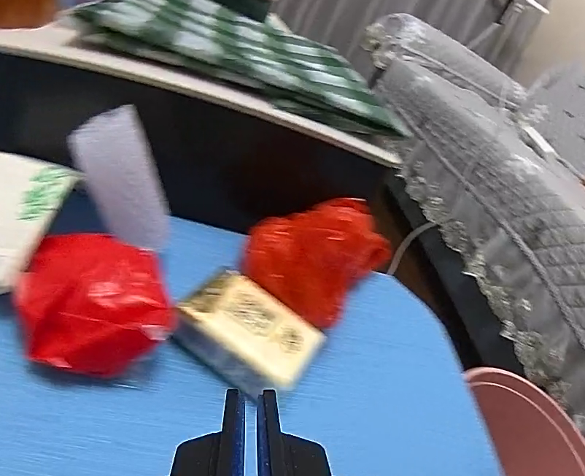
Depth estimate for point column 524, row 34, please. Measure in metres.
~2.033 m
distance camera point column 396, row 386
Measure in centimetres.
~28.5 cm
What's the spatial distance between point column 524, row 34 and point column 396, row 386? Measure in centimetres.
~244.7 cm
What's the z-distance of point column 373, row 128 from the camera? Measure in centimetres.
~33.0 cm
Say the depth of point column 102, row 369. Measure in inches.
~7.4 in
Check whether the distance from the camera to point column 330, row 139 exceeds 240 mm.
yes
